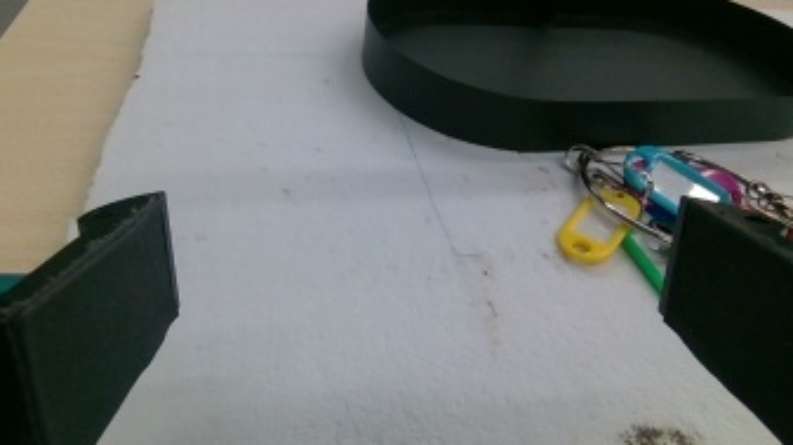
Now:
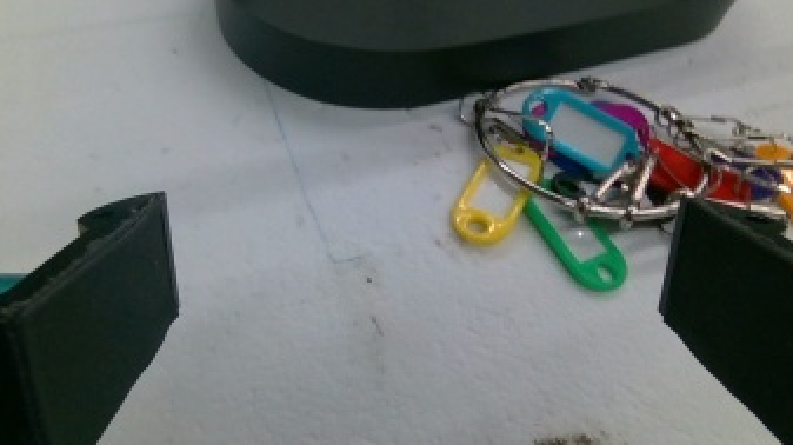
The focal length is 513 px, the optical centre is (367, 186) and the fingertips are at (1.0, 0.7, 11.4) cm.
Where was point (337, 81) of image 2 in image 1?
[464, 118]
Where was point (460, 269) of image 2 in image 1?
[564, 279]
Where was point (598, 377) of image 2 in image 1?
[692, 388]
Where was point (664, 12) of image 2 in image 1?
[750, 106]
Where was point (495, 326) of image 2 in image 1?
[595, 328]
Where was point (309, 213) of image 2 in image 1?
[435, 214]
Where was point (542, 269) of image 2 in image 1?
[637, 292]
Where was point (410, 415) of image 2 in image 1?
[520, 382]
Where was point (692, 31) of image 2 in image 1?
[779, 130]
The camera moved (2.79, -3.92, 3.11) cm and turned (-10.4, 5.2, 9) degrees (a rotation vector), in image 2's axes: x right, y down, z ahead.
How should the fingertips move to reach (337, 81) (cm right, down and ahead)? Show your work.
In image 1: (464, 118)
Lens distortion: small
Corrected for the turn = (464, 118) rotated by (10.4, -5.2, -9) degrees = (400, 10)
Disparity in y = 10 - 81 = -71 px
Pixels from centre = 10 - 186 = -176 px
Depth = (focal length × move down - pixels from centre × move ahead) / disparity = (513 × (-3.92) - (-176) × 3.11) / (-71) = (-2010.96 - (-547.36)) / (-71) = -1463.6 / (-71) = 20.6 cm
Right of the camera = (x - centre x) × depth / focal length = (337 - 367) × 20.6 / 513 = -1.2 cm
Down from the camera = (y - centre y) × depth / focal length = (81 - 186) × 20.6 / 513 = -4.2 cm
Offset = (right, down, depth) - fingertips = (-1.2, -4.2, 20.6) - (1.0, 0.7, 11.4) = (-2.2, -4.9, 9.2) cm
Between the fingers? no
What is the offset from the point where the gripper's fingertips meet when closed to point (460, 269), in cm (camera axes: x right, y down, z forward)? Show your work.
In image 1: (564, 279)
Lens distortion: small
Corrected for the turn = (564, 279) rotated by (10.4, -5.2, -9) degrees = (515, 157)
Disparity in y = 157 - 269 = -112 px
Pixels from centre = 157 - 186 = -29 px
Depth = (focal length × move down - pixels from centre × move ahead) / disparity = (513 × (-3.92) - (-29) × 3.11) / (-112) = (-2010.96 - (-90.19)) / (-112) = -1920.77 / (-112) = 17.1 cm
Right of the camera = (x - centre x) × depth / focal length = (460 - 367) × 17.1 / 513 = 3.1 cm
Down from the camera = (y - centre y) × depth / focal length = (269 - 186) × 17.1 / 513 = 2.8 cm
Offset = (right, down, depth) - fingertips = (3.1, 2.8, 17.1) - (1.0, 0.7, 11.4) = (2.1, 2.1, 5.7) cm
Between the fingers? no
